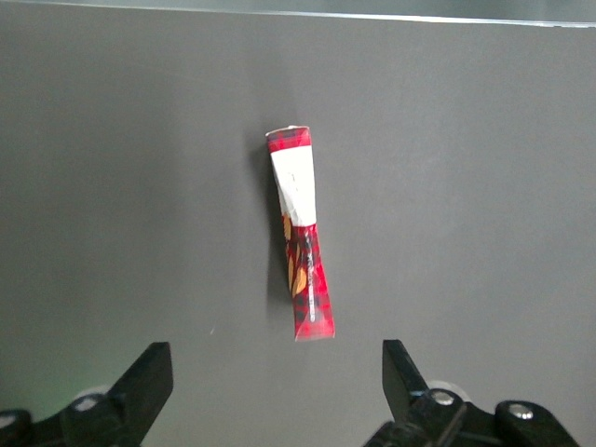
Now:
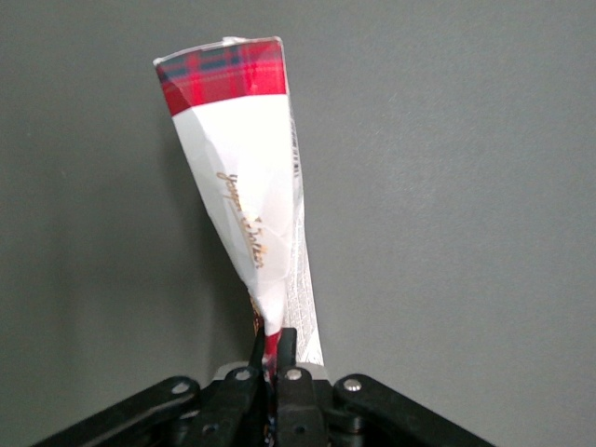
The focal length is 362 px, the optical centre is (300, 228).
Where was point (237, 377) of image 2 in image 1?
on the gripper
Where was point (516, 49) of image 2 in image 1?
[424, 112]
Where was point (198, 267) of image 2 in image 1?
[266, 218]
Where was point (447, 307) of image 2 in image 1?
[392, 240]
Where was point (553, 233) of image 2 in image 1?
[446, 203]
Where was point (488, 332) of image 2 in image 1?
[414, 254]
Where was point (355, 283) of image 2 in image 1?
[345, 227]
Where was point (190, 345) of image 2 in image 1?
[260, 259]
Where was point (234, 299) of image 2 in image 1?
[283, 234]
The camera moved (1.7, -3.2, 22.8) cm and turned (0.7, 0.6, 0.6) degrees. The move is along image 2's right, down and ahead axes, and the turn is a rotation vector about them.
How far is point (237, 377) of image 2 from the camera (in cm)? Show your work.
In image 1: it moves with the camera, so can't triangulate
Depth by eye: about 11.6 cm
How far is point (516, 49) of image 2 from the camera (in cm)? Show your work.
In image 1: (424, 112)
Lens distortion: small
With the camera's turn undone = (424, 112) rotated by (-0.7, -0.6, -0.6) degrees = (418, 116)
Shift in x = 418 - 516 = -98 px
Pixels from centre = 418 - 300 = 118 px
Depth = (focal length * move right - pixels from centre * move ahead) / shift = (362 * 1.7 - 118 * 22.8) / (-98) = (615.4 - 2690.4) / (-98) = -2075 / (-98) = 21.2 cm
